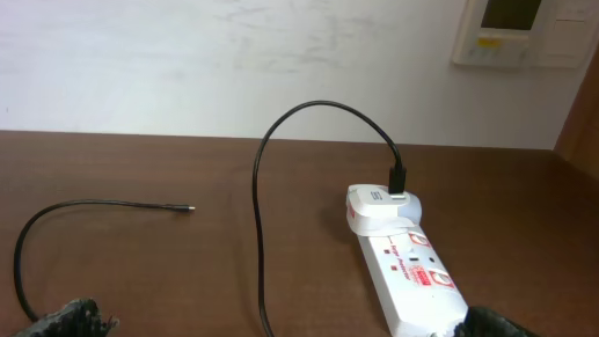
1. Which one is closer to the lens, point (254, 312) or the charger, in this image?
Point (254, 312)
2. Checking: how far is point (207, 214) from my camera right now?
42.8 cm
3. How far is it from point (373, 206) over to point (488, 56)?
38.5 cm
